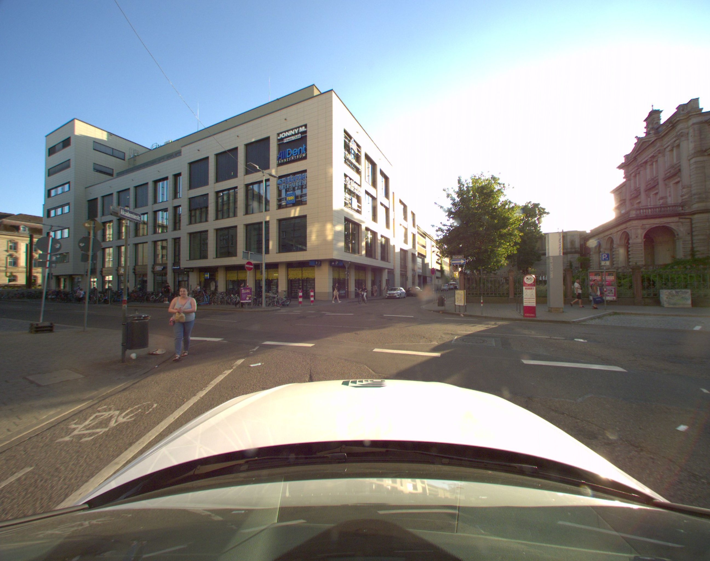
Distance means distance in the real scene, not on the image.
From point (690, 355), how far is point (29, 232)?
130 metres

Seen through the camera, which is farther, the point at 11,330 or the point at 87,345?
the point at 11,330

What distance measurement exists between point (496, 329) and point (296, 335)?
697 centimetres

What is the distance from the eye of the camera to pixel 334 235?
78.8ft

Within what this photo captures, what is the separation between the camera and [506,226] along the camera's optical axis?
1965 centimetres

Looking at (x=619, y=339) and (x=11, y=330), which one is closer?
(x=619, y=339)

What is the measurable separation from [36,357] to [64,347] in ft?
4.01

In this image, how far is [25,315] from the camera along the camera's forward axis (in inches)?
671

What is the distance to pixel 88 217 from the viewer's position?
156 ft

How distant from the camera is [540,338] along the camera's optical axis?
7821 mm

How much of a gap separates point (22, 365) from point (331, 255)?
1943 cm

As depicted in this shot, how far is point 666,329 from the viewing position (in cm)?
1044

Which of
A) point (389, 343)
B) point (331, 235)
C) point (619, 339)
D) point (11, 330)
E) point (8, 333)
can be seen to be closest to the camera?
point (389, 343)

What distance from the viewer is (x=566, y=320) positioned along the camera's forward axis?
40.5 feet

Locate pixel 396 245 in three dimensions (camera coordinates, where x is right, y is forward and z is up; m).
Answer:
(6.21, 44.88, 5.59)

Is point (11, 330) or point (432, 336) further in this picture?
point (11, 330)

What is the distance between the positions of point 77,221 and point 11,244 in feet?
192

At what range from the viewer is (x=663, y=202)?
94.8ft

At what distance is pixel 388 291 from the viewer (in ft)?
120

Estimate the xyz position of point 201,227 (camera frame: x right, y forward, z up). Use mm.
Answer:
(-18899, 31706, 6038)

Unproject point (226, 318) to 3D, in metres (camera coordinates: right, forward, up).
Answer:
(-6.59, 13.16, -1.95)

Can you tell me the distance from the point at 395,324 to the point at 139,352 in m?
7.84

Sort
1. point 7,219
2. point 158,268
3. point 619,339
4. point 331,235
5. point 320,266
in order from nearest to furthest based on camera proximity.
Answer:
point 619,339 → point 331,235 → point 320,266 → point 158,268 → point 7,219
